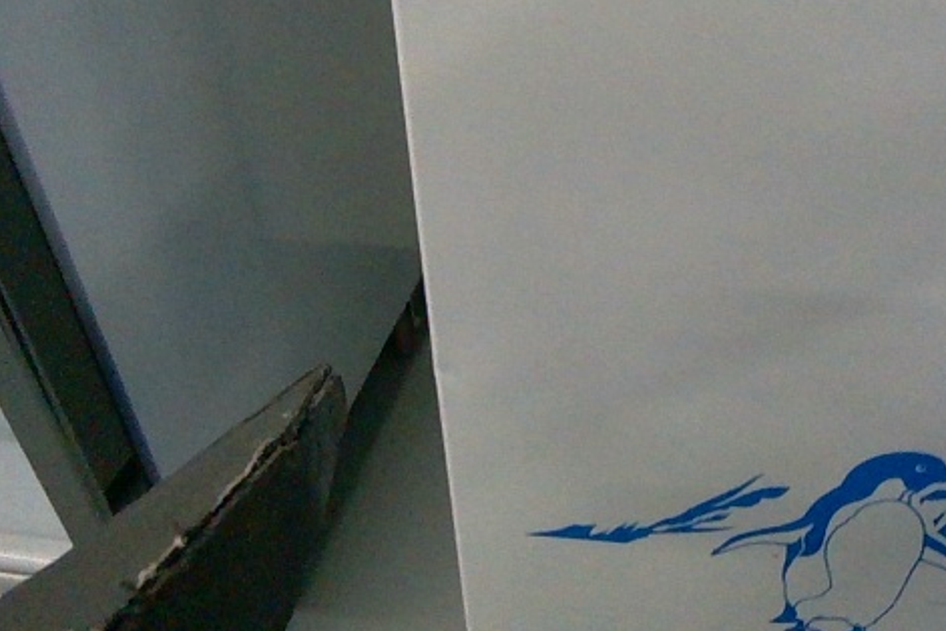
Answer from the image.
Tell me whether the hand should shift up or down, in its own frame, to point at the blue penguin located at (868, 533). It's down in the gripper's frame.
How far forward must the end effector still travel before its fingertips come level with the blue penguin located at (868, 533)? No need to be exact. Roughly 15 cm ahead of the tips.
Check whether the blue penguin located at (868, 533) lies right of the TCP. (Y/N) Y
